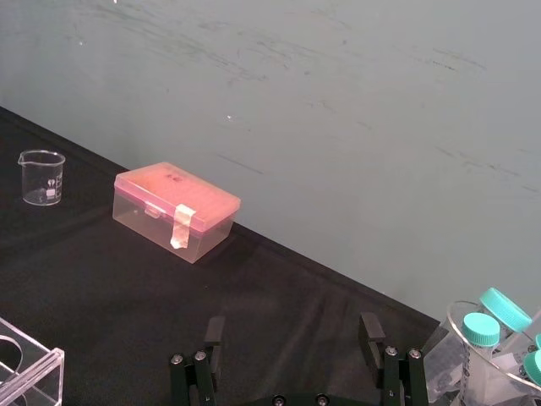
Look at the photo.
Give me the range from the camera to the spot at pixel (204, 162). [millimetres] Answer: 763 millimetres
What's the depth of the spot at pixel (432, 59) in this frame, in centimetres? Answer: 55.7 centimetres
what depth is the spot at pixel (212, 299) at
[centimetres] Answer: 31.8 centimetres
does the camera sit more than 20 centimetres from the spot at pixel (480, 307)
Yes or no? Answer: Yes
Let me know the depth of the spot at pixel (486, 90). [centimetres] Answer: 54.7 centimetres
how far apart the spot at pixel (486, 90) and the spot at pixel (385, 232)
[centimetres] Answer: 30.5 centimetres
